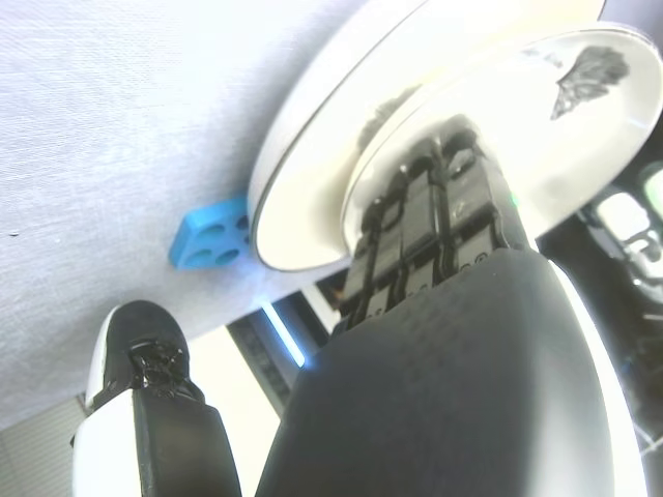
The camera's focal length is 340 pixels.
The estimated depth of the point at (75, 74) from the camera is 0.070 m.
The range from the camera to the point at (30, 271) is 0.109 m.
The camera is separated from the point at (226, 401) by 0.472 m.
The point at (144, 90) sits 0.082 m from the camera.
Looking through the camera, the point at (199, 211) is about 0.136 m away.
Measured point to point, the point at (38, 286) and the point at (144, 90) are 0.085 m apart.
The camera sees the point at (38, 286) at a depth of 0.117 m.
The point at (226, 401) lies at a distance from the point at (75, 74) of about 0.478 m.
